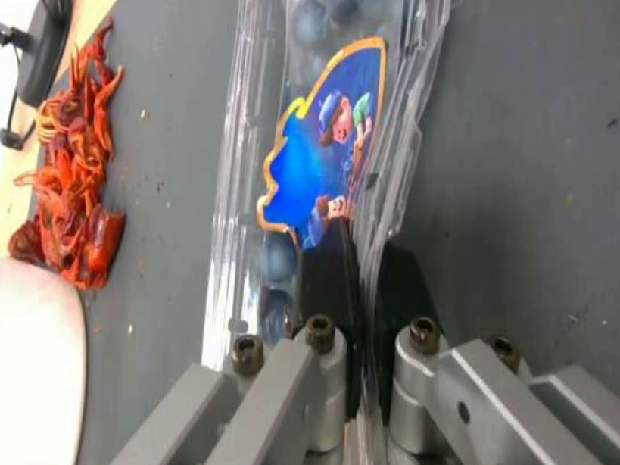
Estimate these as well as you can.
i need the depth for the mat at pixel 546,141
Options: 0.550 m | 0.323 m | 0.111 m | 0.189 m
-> 0.111 m
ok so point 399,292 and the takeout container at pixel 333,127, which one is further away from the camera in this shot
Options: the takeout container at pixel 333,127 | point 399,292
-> the takeout container at pixel 333,127
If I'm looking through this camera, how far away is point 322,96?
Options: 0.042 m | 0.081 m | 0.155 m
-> 0.155 m
